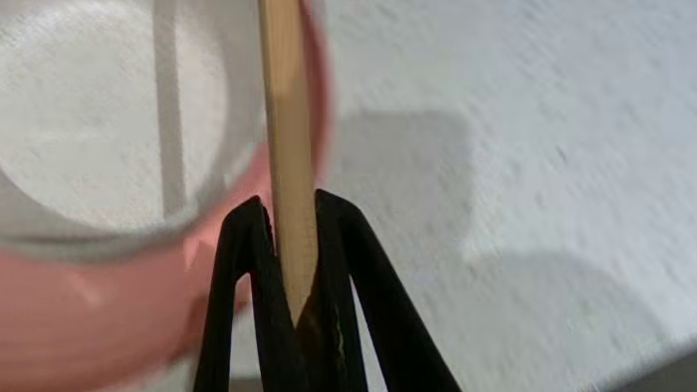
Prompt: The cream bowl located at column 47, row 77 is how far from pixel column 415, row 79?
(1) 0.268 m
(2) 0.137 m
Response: (2)

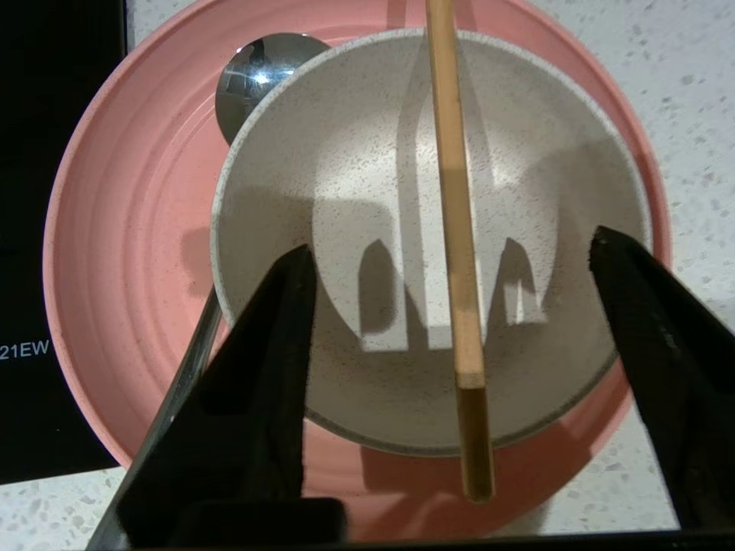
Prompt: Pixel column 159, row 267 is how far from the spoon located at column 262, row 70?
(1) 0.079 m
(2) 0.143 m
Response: (1)

